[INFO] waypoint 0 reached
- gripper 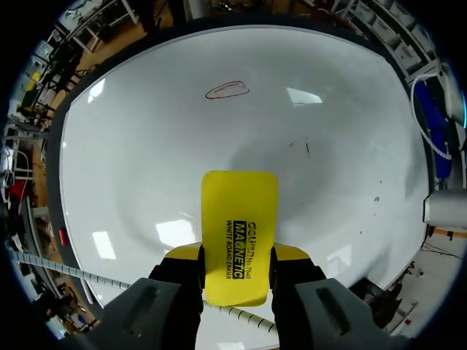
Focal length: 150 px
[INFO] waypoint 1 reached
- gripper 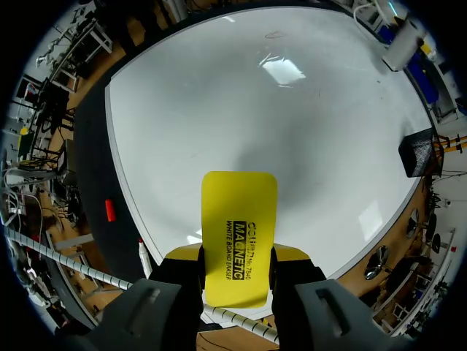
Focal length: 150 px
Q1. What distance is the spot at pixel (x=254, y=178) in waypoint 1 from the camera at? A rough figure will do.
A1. Approx. 94 mm.

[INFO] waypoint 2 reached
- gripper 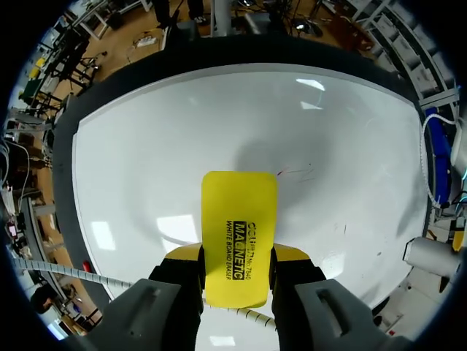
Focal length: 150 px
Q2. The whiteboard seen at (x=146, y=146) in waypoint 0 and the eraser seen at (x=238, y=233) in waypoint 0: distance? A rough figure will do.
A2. Approx. 149 mm.

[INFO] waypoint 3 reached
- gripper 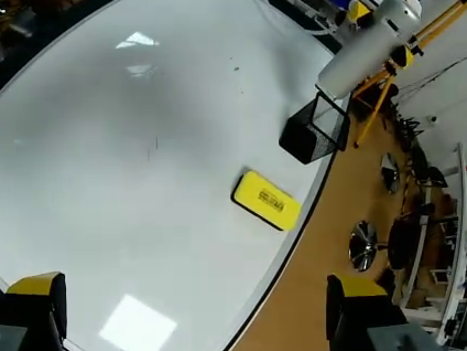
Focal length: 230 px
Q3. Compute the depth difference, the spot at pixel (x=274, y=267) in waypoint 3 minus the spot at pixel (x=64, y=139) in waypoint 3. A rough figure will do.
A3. Approx. 76 mm.

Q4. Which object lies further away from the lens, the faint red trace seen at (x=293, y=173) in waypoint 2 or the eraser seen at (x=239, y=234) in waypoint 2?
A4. The faint red trace.

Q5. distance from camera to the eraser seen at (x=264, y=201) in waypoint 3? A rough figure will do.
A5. Approx. 347 mm.

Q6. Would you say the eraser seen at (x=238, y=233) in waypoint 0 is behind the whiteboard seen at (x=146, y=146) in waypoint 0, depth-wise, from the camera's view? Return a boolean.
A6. False

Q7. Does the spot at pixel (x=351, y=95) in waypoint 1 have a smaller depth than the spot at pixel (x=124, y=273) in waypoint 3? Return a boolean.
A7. True

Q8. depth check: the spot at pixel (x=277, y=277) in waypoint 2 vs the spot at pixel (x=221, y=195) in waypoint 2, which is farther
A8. The spot at pixel (x=221, y=195) in waypoint 2.

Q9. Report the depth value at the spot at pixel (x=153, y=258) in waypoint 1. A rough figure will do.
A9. Approx. 192 mm.

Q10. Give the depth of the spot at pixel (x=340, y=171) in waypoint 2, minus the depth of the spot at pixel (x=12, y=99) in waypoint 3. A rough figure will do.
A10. -79 mm.

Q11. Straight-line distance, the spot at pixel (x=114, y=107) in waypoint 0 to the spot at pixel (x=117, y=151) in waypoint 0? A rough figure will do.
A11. Approx. 76 mm.

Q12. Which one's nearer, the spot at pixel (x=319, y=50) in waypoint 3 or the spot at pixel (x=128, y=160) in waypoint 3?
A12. The spot at pixel (x=128, y=160) in waypoint 3.

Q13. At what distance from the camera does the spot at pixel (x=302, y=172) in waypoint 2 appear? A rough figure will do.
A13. Approx. 171 mm.

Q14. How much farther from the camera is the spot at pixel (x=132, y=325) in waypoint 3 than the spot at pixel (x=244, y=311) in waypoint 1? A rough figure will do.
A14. 78 mm.

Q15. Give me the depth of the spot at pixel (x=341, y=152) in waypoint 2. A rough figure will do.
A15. Approx. 171 mm.

